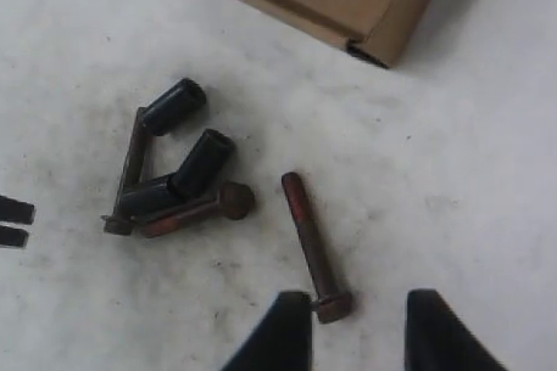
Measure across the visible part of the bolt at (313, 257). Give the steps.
Actual size ≈ 7.2 cm
Edges: (281, 182), (340, 319)
Apparent size = √((340 − 281)² + (319 − 182)²) = 149 px
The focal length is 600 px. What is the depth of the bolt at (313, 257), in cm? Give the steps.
Distance = focal length × actual size ÷ apparent size = 600 × 7.2 ÷ 149 = 29.0 cm
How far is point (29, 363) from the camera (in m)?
0.37
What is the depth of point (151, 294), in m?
0.33
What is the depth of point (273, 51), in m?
0.32
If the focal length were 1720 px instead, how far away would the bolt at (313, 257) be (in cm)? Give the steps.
Distance = focal length × actual size ÷ apparent size = 1720 × 7.2 ÷ 149 = 83.1 cm
